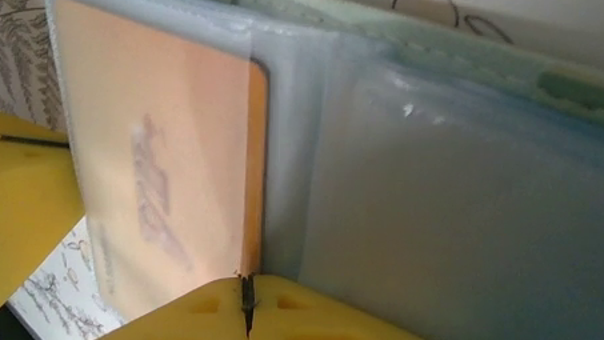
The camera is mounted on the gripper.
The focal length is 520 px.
| the tan-orange credit card seen at (167, 111) target offset from fingertips | Left by 1.4 cm, then up by 3.1 cm, then forward by 1.4 cm |
